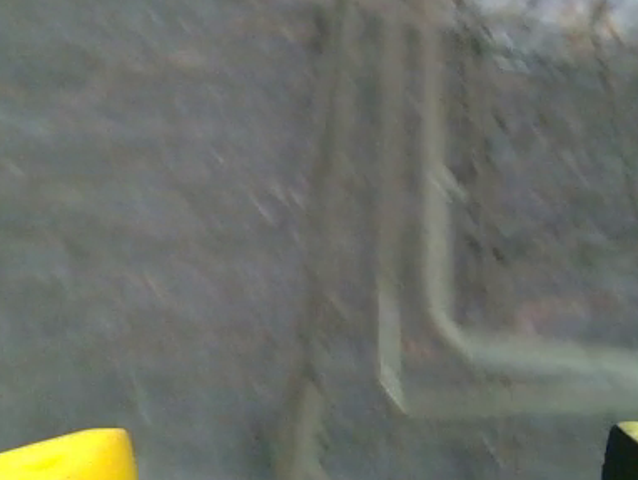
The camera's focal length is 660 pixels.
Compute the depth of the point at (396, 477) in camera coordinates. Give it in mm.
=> about 342 mm
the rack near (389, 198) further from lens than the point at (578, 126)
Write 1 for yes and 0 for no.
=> 0
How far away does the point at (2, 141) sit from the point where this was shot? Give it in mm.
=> about 417 mm
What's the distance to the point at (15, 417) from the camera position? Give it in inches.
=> about 12.9 in
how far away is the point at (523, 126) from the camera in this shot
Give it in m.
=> about 0.511 m
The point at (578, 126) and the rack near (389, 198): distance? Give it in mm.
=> about 194 mm
